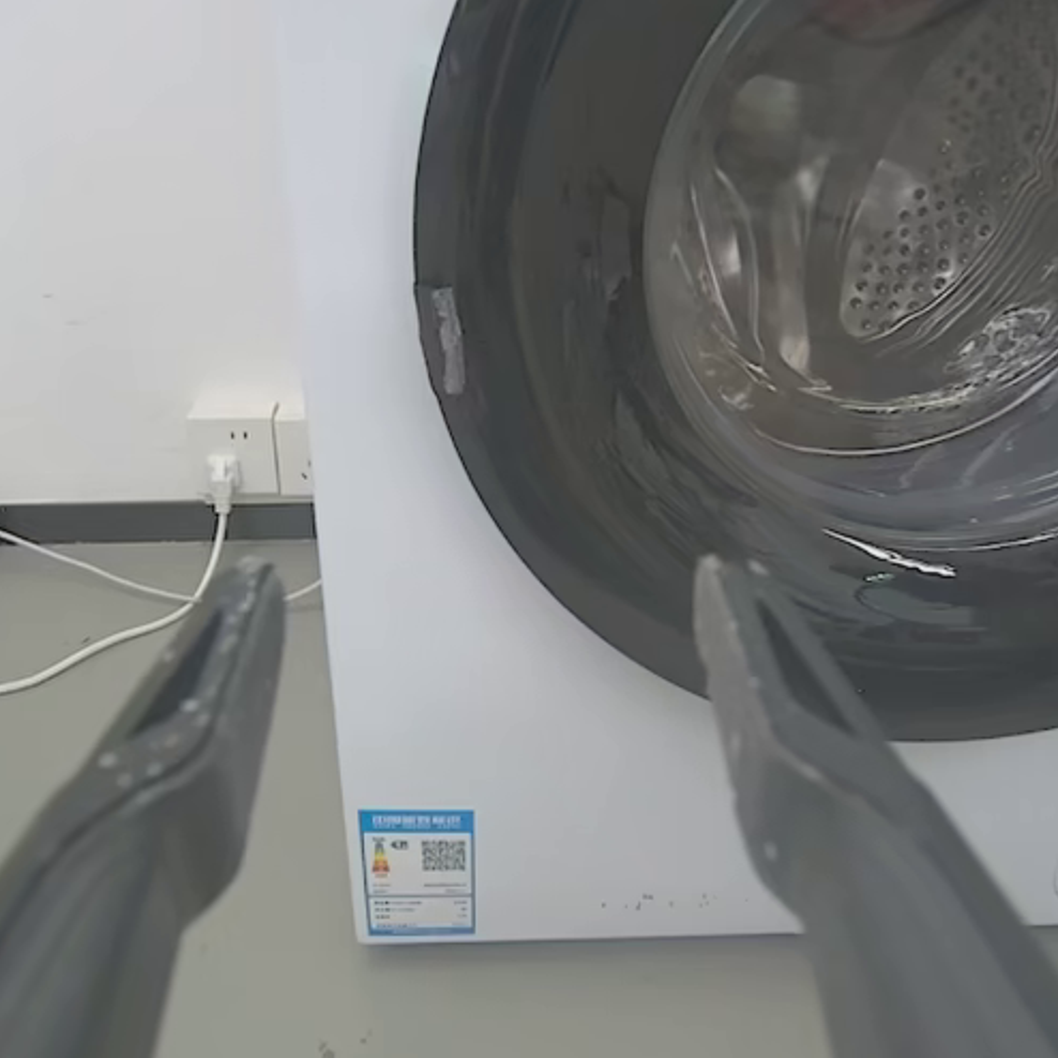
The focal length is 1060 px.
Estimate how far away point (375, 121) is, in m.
0.431
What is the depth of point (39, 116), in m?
1.030
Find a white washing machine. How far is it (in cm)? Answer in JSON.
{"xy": [962, 163], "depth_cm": 48.8}
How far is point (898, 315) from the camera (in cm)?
52.4
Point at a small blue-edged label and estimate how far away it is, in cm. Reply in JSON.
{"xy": [410, 838], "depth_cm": 65.0}
